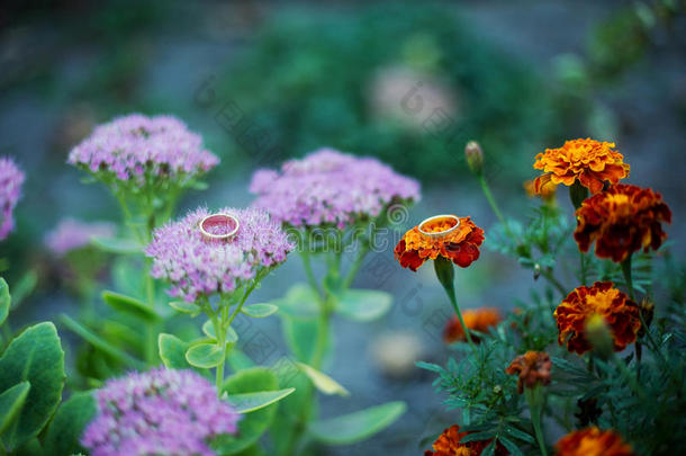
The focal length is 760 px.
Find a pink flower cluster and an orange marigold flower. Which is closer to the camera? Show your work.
Pink flower cluster: pixel (331, 189), depth ≈ 42.0 cm
Orange marigold flower: pixel (580, 164), depth ≈ 35.7 cm
Comparison: 35.7 < 42.0
Closer: orange marigold flower
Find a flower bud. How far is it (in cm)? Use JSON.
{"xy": [599, 336], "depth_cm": 29.7}
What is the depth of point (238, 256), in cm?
34.0
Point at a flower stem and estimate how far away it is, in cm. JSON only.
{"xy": [450, 291], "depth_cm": 36.8}
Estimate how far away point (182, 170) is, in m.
0.41
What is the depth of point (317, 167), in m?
0.46
